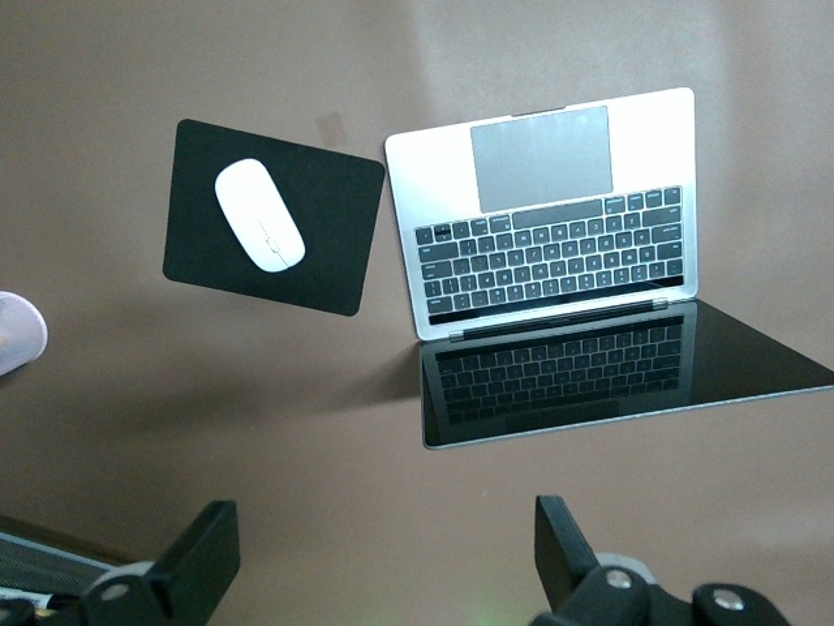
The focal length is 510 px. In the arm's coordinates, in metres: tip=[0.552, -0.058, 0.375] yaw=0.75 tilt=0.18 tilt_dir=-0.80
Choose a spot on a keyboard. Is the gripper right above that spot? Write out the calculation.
Keyboard: pixel (613, 241)
Going straight down, the gripper lands at: (409, 281)
Offset right in the picture ≈ 0.210 m
Offset up in the picture ≈ 0.038 m
Picture right, in the arm's axes = (cos(yaw), sin(yaw)) = (cos(0.75), sin(0.75)) = (0.732, 0.682)
Picture up, in the arm's axes = (-sin(yaw), cos(yaw)) = (-0.682, 0.732)
Move = offset right × picture right + offset up × picture up = 0.210 × (0.732, 0.682) + 0.038 × (-0.682, 0.732) = (0.128, 0.171) m
New position = tip + move = (0.552, -0.058) + (0.128, 0.171) = (0.680, 0.113) m
Distance to move = √(0.128² + 0.171²) = 0.214 m
Lined up (within 0.02 m)? 0.214 ≥ 0.02, so no
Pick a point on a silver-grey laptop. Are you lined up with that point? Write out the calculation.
Silver-grey laptop: pixel (537, 218)
Going straight down, the gripper lands at: (409, 281)
Offset right in the picture ≈ 0.131 m
Offset up in the picture ≈ 0.063 m
Picture right, in the arm's axes = (cos(yaw), sin(yaw)) = (cos(0.75), sin(0.75)) = (0.732, 0.682)
Picture up, in the arm's axes = (-sin(yaw), cos(yaw)) = (-0.682, 0.732)
Move = offset right × picture right + offset up × picture up = 0.131 × (0.732, 0.682) + 0.063 × (-0.682, 0.732) = (0.053, 0.135) m
New position = tip + move = (0.552, -0.058) + (0.053, 0.135) = (0.605, 0.077) m
Distance to move = √(0.053² + 0.135²) = 0.145 m
Lined up (within 0.02 m)? 0.145 ≥ 0.02, so no
